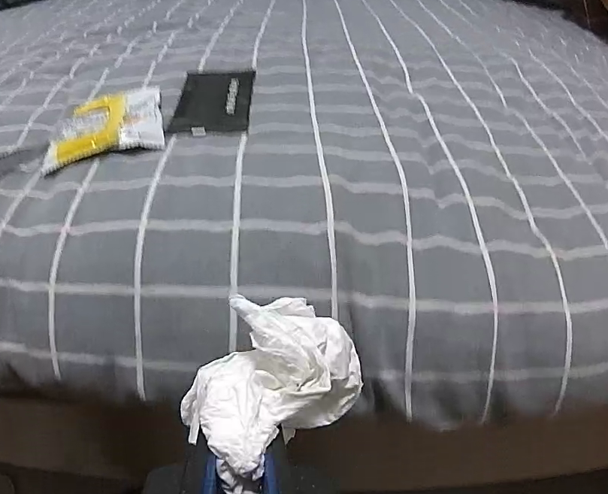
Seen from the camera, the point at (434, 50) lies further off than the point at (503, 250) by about 23.8 centimeters.
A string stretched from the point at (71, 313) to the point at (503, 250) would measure 24.2 centimeters.
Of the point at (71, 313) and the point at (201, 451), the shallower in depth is the point at (201, 451).
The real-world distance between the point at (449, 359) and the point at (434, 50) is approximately 39.6 centimeters.
